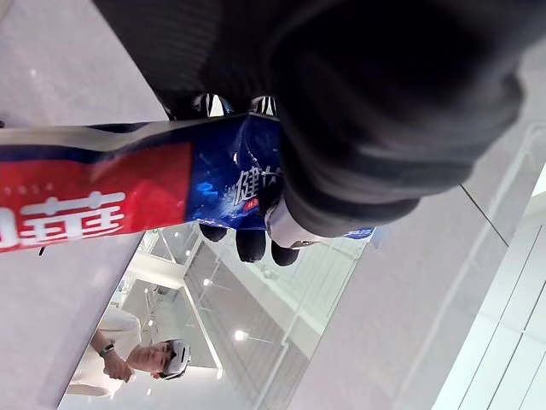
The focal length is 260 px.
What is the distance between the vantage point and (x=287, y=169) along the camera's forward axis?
8.2cm

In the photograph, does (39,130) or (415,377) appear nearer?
(39,130)

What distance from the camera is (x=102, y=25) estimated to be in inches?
15.29

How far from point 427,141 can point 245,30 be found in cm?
4.9

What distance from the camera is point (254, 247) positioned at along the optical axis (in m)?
0.143

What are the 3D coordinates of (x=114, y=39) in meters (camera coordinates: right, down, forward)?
(-0.256, -0.269, 0.401)

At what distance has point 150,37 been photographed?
62 millimetres

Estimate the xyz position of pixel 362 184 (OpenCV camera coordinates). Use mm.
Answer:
(22, -8, 70)

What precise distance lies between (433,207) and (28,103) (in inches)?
41.01

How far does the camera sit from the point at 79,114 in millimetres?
398

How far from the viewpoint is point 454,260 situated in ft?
3.238

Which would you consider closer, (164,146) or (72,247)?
(164,146)

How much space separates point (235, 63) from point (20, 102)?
465 mm

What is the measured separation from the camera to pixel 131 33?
0.060 metres

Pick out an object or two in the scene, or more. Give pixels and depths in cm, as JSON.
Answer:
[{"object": "tube", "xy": [102, 195], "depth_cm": 7.7}]

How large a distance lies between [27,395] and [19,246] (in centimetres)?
59.8

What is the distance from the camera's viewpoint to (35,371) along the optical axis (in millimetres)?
441

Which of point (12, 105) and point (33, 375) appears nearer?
point (12, 105)
